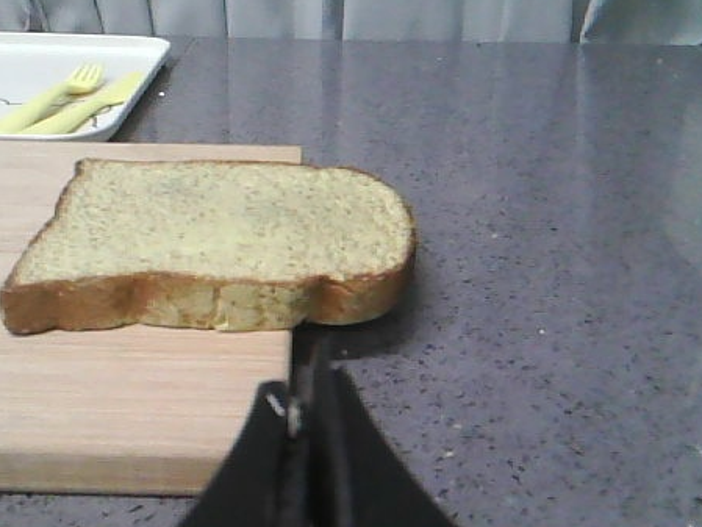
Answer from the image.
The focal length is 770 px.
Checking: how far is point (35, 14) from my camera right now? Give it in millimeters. Close to 709 mm.
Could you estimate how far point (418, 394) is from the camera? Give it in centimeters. The depth is 25.8 cm.
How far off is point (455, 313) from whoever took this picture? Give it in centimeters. Roughly 30.3 cm from the viewpoint.
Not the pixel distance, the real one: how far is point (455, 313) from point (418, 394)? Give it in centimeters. Roughly 5.5 cm in a straight line.
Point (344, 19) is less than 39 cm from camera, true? No.
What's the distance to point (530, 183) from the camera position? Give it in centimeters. That's 42.7 cm.
